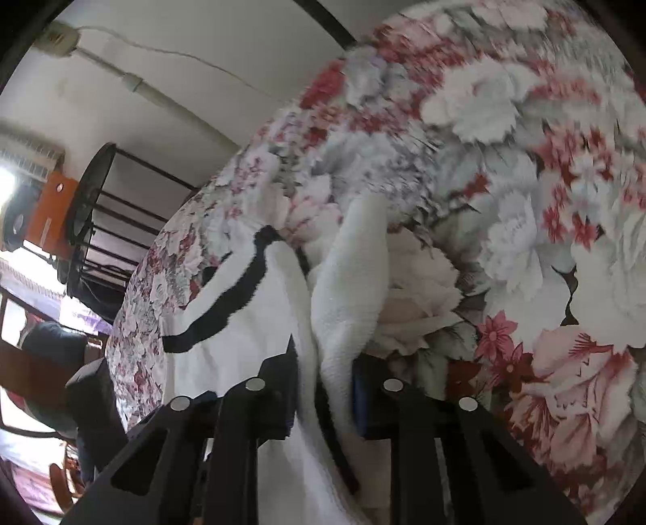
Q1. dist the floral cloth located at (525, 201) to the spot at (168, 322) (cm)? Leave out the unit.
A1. 40.2

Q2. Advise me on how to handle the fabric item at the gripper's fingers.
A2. Keep a gentle but firm pinch on the folded fabric and lift it slowly so that it doesn't slip or snag.

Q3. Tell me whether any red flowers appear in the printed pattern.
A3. Yes, there are red flowers.

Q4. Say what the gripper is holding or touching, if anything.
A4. The gripper is pinching a white cloth with black stripes.

